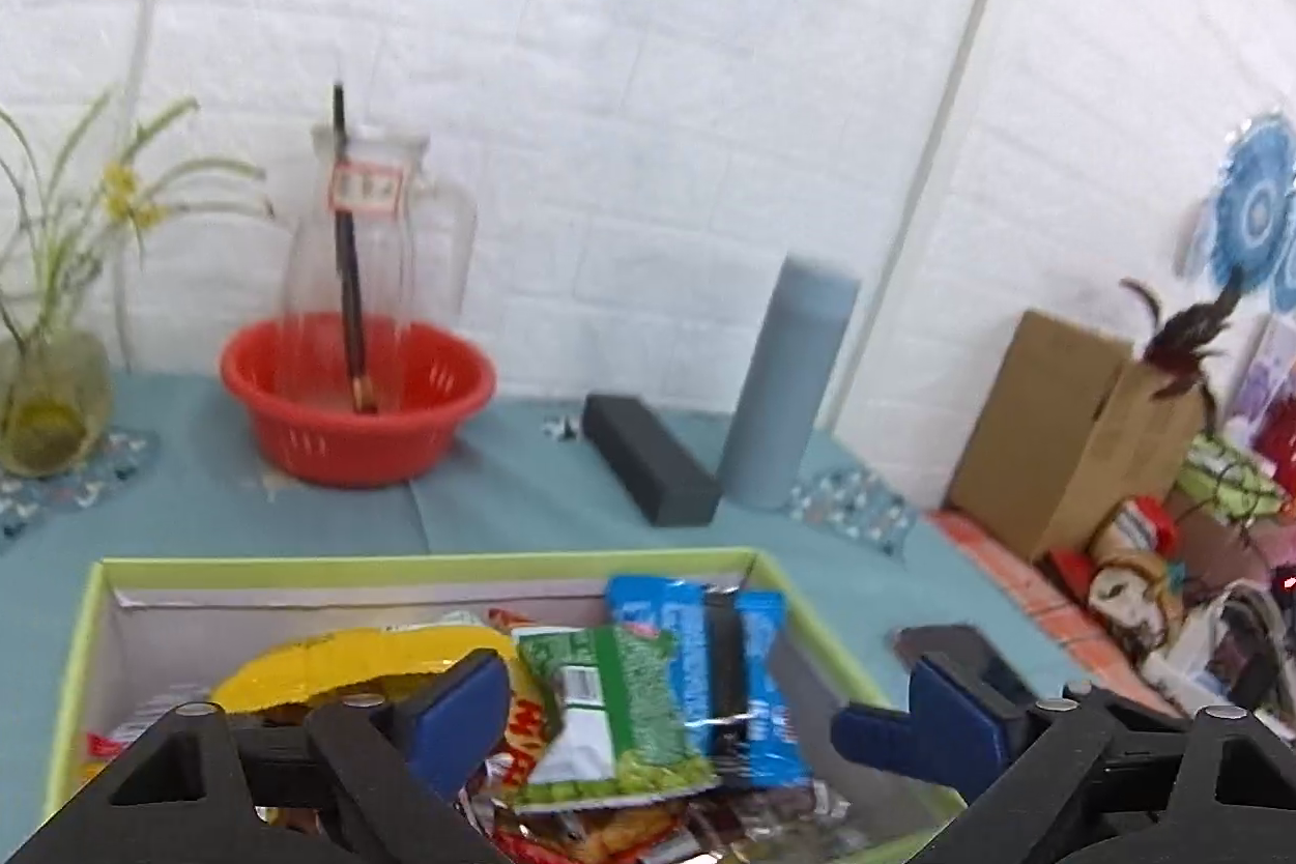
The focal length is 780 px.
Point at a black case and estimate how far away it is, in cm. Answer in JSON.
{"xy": [649, 459], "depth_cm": 53.7}
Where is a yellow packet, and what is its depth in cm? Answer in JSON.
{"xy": [326, 661], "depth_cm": 20.3}
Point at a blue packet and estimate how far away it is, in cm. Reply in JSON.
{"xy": [711, 661], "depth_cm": 25.8}
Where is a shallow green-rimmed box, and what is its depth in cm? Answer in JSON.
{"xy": [85, 650], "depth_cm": 17.7}
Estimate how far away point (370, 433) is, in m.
0.41
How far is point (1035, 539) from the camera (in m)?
0.81
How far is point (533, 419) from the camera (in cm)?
60.4
